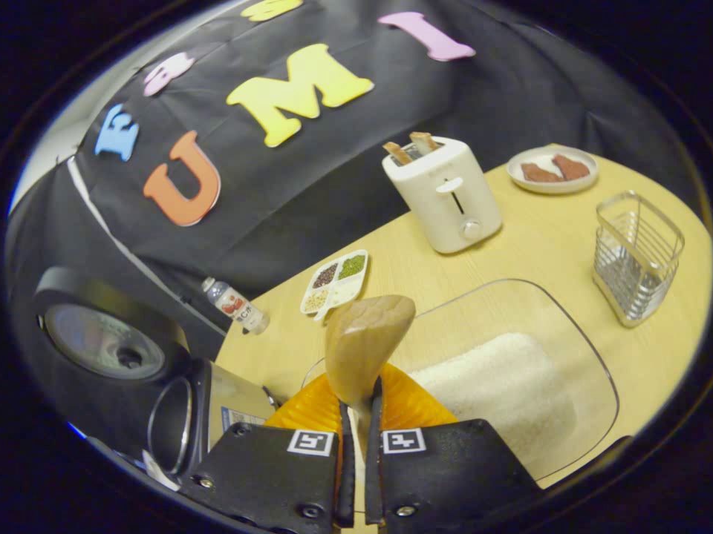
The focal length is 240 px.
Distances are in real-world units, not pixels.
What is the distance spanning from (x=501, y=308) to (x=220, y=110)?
852 mm

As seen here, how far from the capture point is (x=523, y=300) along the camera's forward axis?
0.738 ft

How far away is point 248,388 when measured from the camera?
269mm

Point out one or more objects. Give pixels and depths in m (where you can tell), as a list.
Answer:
- wooden spoon (364, 345): 0.082 m
- wire chopstick holder (635, 256)
- tabletop (546, 245): 0.252 m

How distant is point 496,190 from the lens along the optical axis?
0.418m

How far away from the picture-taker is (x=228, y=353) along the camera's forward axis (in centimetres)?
55.6

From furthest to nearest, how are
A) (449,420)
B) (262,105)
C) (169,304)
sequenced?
(169,304) → (262,105) → (449,420)

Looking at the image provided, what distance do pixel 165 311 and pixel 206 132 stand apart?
28.90 inches

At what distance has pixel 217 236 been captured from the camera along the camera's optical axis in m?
0.671

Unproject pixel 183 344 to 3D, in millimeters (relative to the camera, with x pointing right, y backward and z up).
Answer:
(-235, -245, -119)

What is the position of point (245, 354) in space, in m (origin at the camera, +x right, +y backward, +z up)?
(-0.268, -0.494, -0.240)

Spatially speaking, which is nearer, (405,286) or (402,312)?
(402,312)

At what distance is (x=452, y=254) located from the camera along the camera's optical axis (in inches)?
14.33

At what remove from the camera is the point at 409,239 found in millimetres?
475

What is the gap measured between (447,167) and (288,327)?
445 millimetres

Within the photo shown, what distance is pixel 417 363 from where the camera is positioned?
0.825 ft

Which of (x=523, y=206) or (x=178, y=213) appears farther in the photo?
(x=178, y=213)

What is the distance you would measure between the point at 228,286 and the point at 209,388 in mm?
316
